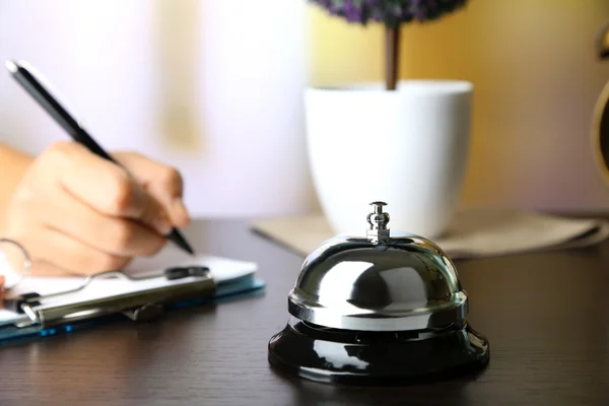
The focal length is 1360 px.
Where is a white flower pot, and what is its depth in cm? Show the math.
Location: (389, 153)
Opposite edges: (310, 163), (468, 141)
Size in the image = sqrt((468 - 310)**2 + (163 - 141)**2) = 160 px
Physical size ~ 9.1 cm
Distance = focal length * physical size / size in the image = 1360 * 9.1 / 160 = 77.3 cm
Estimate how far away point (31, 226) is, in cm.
70.1
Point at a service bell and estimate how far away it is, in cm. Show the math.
Location: (378, 312)
Opposite edges: (290, 316), (467, 308)
Size in the image = sqrt((467 - 290)**2 + (316 - 308)**2) = 177 px
Physical size ~ 6.9 cm
Distance = focal length * physical size / size in the image = 1360 * 6.9 / 177 = 53.0 cm
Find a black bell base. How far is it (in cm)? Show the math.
Location: (376, 354)
Opposite edges: (268, 352), (487, 354)
Size in the image = sqrt((487 - 268)**2 + (354 - 352)**2) = 219 px
Physical size ~ 8.5 cm
Distance = focal length * physical size / size in the image = 1360 * 8.5 / 219 = 52.8 cm
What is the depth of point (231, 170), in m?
1.04
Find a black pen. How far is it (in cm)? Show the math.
Location: (71, 126)
Opposite edges: (8, 61), (193, 254)
Size in the image = sqrt((193 - 8)**2 + (254 - 61)**2) = 267 px
Physical size ~ 13.7 cm
Distance = focal length * physical size / size in the image = 1360 * 13.7 / 267 = 69.8 cm
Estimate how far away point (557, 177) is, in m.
1.03
